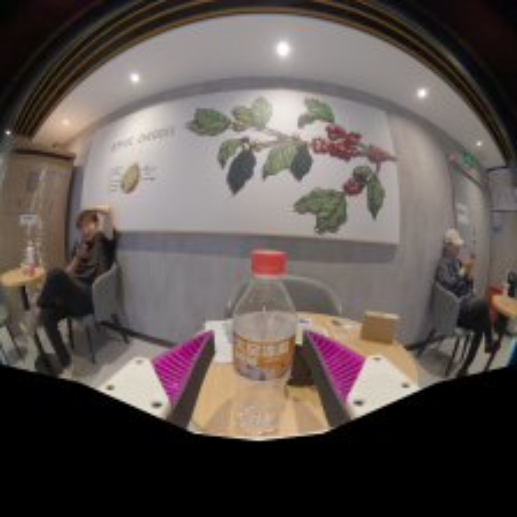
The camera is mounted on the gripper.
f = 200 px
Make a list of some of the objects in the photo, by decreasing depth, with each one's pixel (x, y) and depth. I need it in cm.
1. botanical wall picture: [130, 178]; 136.8 cm
2. botanical wall picture: [248, 130]; 127.3 cm
3. gray chair: [105, 287]; 118.8 cm
4. gray chair: [310, 296]; 118.5 cm
5. white paper sheet: [222, 331]; 52.1 cm
6. brown cardboard box: [377, 326]; 45.2 cm
7. small round wooden table: [213, 409]; 23.8 cm

